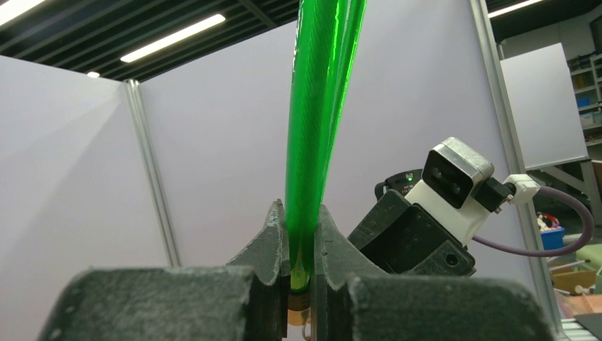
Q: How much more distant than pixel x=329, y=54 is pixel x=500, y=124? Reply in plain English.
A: Estimated 62.2 cm.
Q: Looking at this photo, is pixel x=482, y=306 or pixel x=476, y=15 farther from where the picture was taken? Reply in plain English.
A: The farther one is pixel x=476, y=15.
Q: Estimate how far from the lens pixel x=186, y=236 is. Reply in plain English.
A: 100.6 cm or so.
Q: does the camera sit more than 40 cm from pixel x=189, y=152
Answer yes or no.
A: yes
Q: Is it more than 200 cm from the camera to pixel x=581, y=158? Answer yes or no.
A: yes
